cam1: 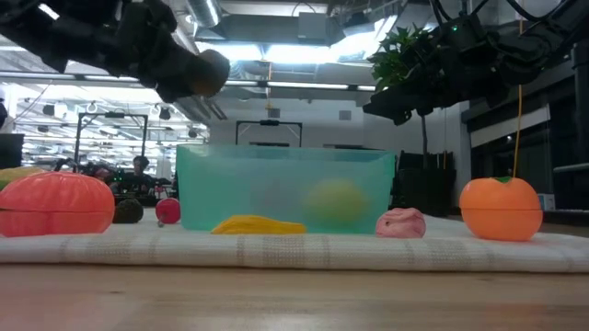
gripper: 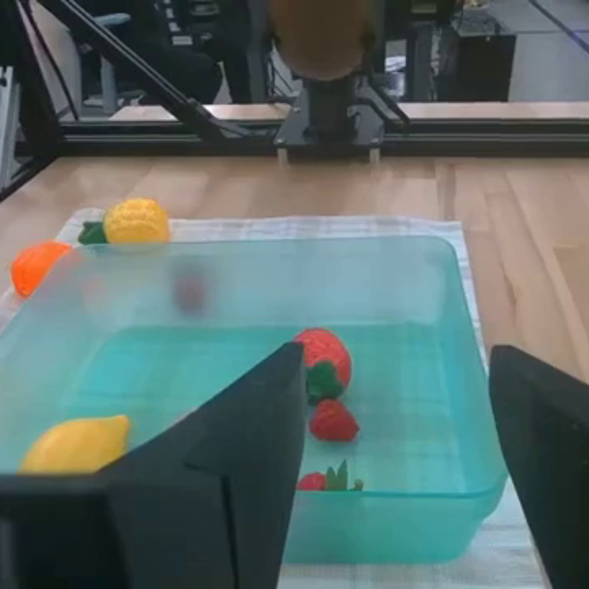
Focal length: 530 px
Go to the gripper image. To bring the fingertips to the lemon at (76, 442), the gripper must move 14.0 cm to the left, 10.3 cm down and 12.0 cm forward.
